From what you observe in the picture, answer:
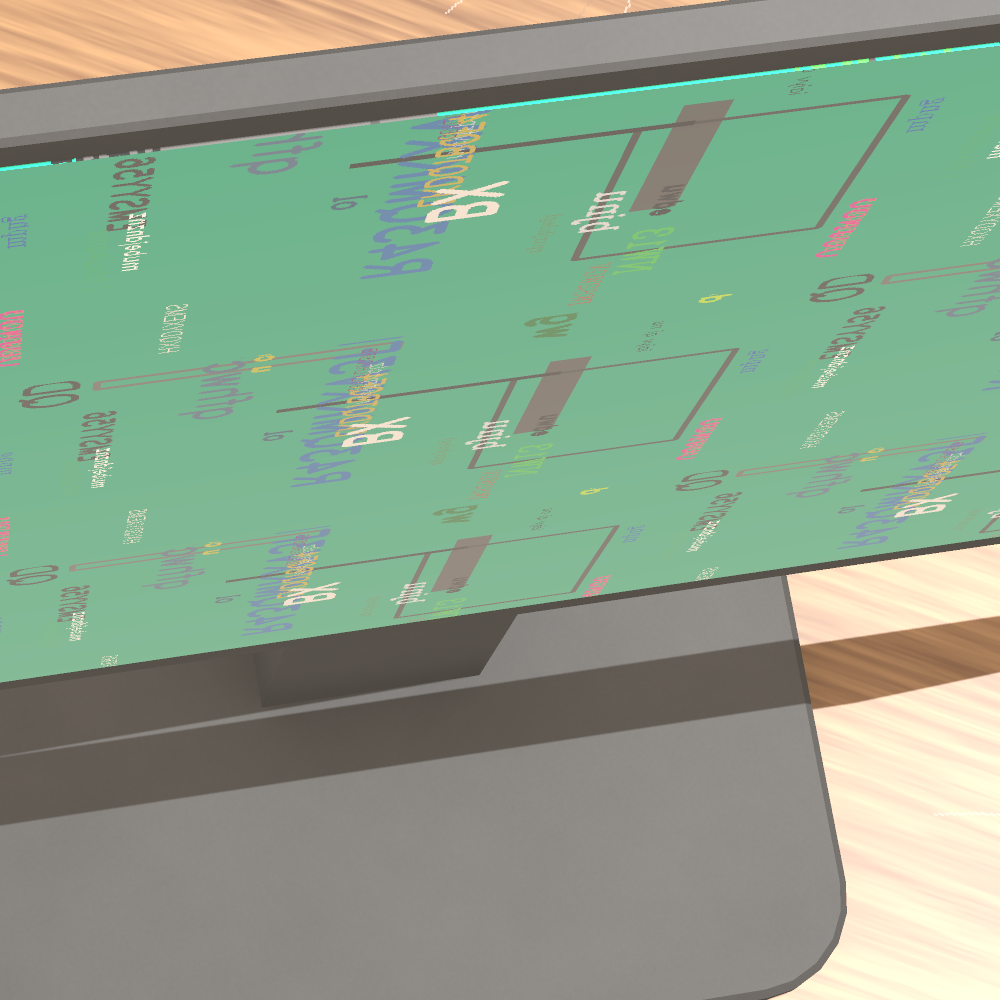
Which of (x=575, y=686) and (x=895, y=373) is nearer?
(x=895, y=373)

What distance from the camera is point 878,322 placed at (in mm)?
714

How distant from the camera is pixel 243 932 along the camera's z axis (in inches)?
39.94

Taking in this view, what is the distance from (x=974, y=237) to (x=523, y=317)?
0.07 m

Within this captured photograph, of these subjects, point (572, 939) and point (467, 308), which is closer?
point (467, 308)

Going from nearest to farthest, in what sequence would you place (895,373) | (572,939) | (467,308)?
(467,308), (895,373), (572,939)

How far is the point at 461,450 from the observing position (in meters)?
0.75

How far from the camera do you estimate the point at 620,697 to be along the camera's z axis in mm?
1041

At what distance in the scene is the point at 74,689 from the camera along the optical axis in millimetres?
1023

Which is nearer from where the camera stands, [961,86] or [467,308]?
[961,86]

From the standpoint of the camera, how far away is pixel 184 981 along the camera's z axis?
3.313 feet

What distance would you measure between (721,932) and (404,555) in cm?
23.1

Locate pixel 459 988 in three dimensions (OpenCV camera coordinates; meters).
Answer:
(-0.010, 0.120, 1.018)

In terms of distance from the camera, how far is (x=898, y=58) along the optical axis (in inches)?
22.46

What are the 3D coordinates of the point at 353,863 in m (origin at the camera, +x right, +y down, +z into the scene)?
(-0.036, 0.089, 1.022)

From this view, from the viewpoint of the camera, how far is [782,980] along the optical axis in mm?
1029

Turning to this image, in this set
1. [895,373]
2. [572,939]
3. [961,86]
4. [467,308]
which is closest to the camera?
[961,86]

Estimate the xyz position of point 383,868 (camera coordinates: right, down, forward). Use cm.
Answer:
(-2.9, 9.1, 102.3)

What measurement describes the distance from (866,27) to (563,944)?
49.5 centimetres

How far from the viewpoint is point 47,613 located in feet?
2.71

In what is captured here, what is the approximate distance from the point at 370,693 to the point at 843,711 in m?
0.12

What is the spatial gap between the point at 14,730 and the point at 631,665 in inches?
6.08

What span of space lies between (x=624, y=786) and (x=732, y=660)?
4.3 centimetres
